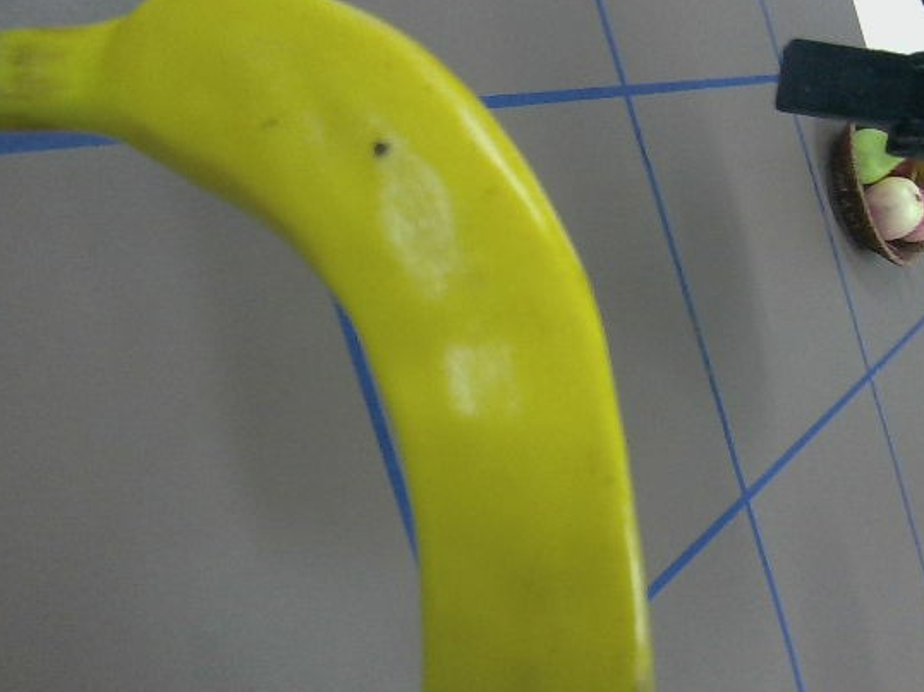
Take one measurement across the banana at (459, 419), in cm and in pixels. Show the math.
Physical span: about 12.7 cm
Edge pixels: (135, 11), (651, 662)
Apparent span = sqrt((651 - 135)^2 + (662 - 11)^2) = 831 px
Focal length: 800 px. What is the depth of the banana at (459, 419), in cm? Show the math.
Distance from the camera = focal length * physical span / apparent span = 800 * 12.7 / 831 = 12.2 cm
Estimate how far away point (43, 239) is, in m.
0.361
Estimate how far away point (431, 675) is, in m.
0.113
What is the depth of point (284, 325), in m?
0.441
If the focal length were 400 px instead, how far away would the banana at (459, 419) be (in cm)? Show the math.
Distance from the camera = focal length * physical span / apparent span = 400 * 12.7 / 831 = 6.1 cm
